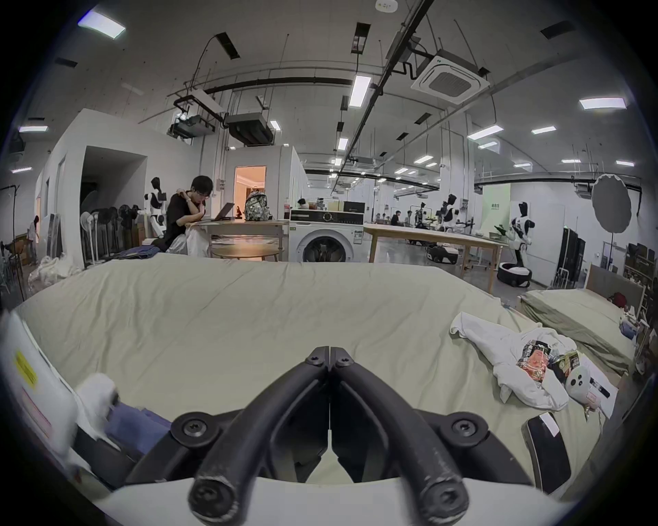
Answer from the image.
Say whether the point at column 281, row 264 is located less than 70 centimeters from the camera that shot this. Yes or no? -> No.
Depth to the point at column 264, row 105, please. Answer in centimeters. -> Depth: 558.4 centimeters.
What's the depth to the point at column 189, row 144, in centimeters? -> It's roughly 441.4 centimeters from the lens.
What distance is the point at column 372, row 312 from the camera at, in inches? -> The point at column 372, row 312 sits about 20.1 inches away.
